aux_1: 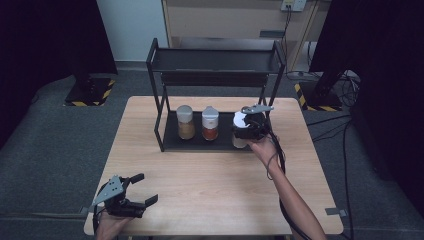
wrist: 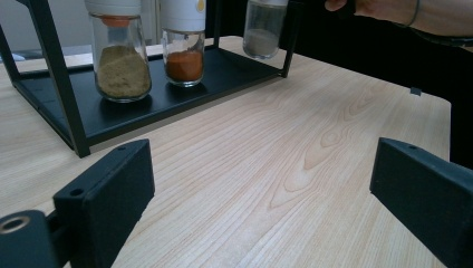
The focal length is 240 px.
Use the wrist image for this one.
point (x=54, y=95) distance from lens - 34 centimetres
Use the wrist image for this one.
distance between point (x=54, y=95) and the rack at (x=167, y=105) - 16 centimetres
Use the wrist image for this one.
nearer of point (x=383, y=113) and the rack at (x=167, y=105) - the rack at (x=167, y=105)
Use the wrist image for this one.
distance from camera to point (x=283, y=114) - 40 centimetres
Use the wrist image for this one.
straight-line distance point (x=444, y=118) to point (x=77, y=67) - 68 centimetres
